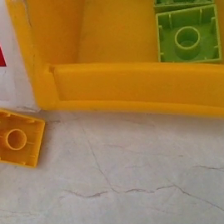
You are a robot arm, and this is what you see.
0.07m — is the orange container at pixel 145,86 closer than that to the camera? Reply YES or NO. NO.
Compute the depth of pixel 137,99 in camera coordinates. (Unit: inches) 6.6in.
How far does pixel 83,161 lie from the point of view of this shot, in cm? 20.4cm.
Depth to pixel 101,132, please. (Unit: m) 0.206m.
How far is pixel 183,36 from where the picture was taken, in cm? 18.7cm.
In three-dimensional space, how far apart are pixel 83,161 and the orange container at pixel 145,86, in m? 0.068m.
